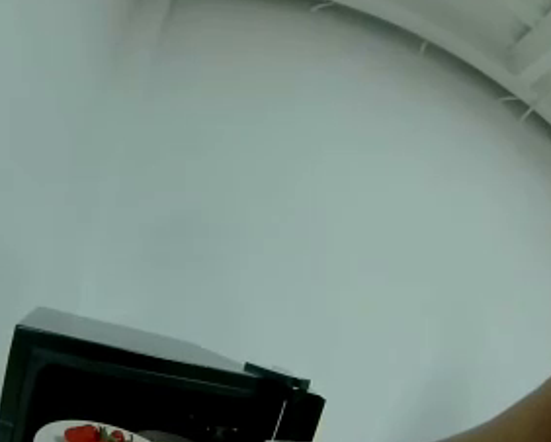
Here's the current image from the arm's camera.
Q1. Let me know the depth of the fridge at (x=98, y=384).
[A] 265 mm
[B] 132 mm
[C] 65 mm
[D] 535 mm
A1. [A]

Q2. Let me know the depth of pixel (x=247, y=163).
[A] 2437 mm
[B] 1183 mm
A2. [B]

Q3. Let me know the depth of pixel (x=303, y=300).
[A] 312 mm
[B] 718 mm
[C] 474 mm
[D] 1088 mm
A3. [D]

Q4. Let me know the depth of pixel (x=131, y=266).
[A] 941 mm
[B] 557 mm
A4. [A]

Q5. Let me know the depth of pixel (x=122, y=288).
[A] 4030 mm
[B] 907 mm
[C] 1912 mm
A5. [B]

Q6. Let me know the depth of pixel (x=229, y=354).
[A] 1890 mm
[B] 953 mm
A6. [B]

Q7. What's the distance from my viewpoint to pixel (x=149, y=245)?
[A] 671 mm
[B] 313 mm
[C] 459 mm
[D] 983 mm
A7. [D]

